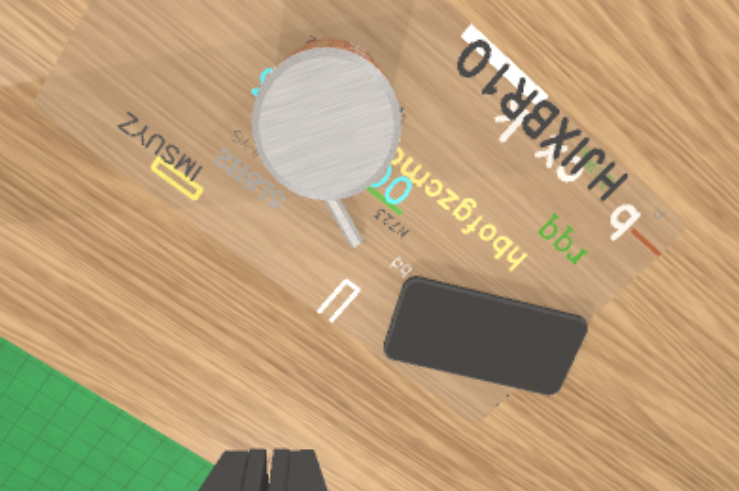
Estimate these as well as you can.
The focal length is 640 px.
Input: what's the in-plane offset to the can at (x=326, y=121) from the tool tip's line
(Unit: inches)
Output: right: 0.2 in and up: 0.5 in
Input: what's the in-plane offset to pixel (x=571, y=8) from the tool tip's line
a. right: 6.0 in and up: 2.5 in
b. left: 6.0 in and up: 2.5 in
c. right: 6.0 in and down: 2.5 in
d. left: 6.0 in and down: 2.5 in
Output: a
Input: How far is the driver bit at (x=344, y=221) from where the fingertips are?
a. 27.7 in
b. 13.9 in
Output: b
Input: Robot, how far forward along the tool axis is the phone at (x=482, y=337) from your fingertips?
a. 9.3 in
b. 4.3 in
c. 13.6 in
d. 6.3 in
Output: c
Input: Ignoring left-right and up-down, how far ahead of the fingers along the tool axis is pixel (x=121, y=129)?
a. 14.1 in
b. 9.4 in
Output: a
